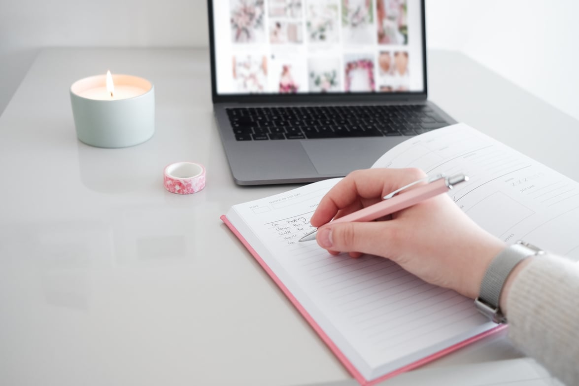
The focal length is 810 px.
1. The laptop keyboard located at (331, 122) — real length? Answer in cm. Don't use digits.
twenty-four centimetres
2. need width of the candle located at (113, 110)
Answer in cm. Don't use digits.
eight centimetres
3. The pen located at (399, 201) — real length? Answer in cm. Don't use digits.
thirteen centimetres
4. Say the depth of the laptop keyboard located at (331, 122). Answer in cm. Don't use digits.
ninety centimetres
